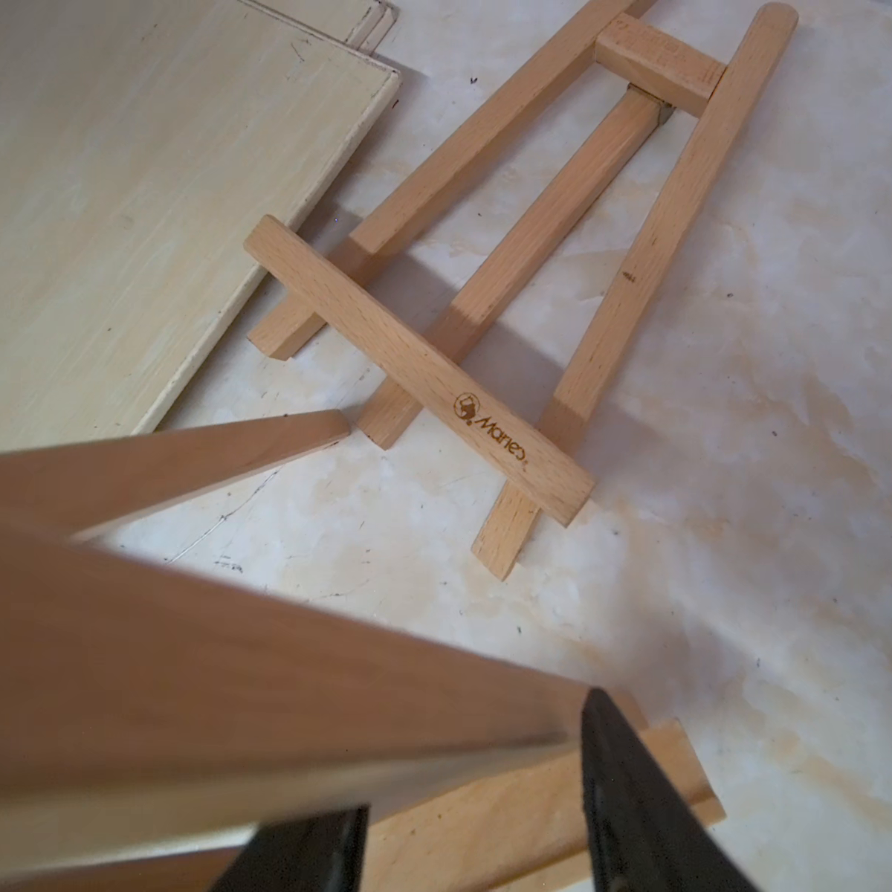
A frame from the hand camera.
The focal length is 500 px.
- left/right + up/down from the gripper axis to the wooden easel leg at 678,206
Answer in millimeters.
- 92 mm to the right, 75 mm up
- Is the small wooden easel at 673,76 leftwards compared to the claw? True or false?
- False
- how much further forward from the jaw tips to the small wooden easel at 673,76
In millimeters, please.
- 223 mm
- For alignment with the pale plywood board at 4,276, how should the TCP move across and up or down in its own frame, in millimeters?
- 278 mm to the left, 36 mm up
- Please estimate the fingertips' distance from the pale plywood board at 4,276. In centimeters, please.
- 36.9 cm
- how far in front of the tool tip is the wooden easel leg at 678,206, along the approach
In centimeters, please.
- 18.2 cm
